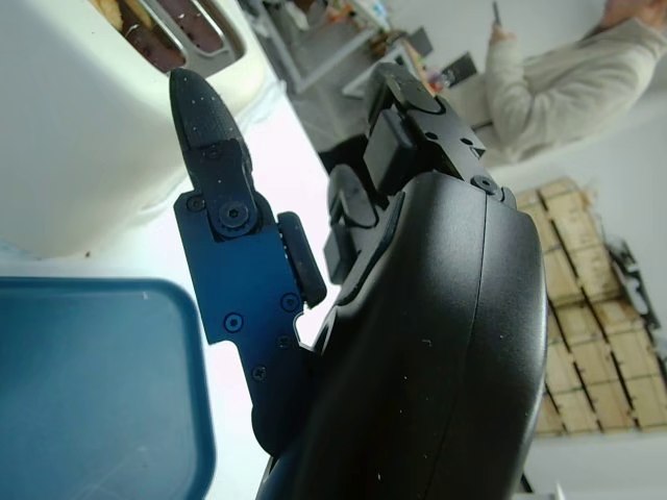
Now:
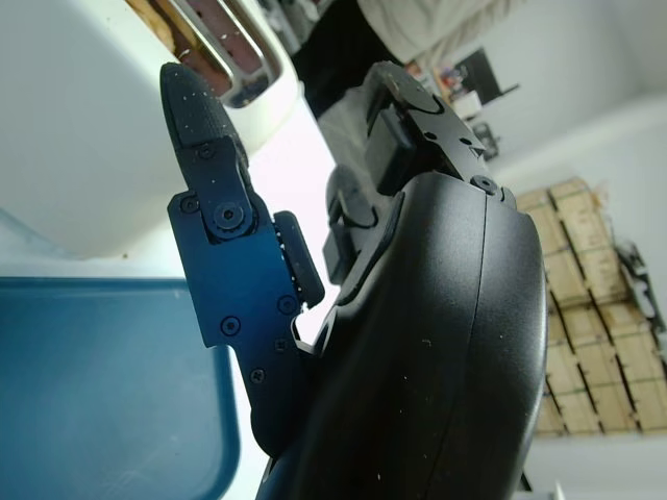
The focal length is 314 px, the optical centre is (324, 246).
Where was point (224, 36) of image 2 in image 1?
[181, 16]
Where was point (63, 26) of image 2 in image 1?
out of view
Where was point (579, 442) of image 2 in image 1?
[579, 441]
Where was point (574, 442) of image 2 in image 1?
[573, 441]
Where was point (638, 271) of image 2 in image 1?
[629, 268]
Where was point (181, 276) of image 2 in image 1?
[154, 276]
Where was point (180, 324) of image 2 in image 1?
[150, 327]
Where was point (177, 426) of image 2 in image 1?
[145, 436]
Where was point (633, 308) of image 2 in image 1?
[626, 306]
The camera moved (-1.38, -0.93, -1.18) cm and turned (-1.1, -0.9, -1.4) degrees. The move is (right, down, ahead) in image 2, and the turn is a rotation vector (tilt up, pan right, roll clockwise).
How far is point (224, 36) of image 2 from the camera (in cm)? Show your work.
In image 1: (181, 16)
Lens distortion: small
With the camera's turn undone = (181, 16) rotated by (1.1, 0.9, 1.4) degrees = (191, 5)
Parallax in x = 191 - 224 = -33 px
Pixels from centre = 191 - 324 = -133 px
Depth = (focal length * move right - pixels from centre * move ahead) / parallax = (314 * (-1.38) - (-133) * (-1.18)) / (-33) = (-433.32 - 156.94) / (-33) = -590.26 / (-33) = 17.9 cm
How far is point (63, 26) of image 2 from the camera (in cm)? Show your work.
In image 1: out of view, so can't triangulate
Estimated depth: about 10.3 cm
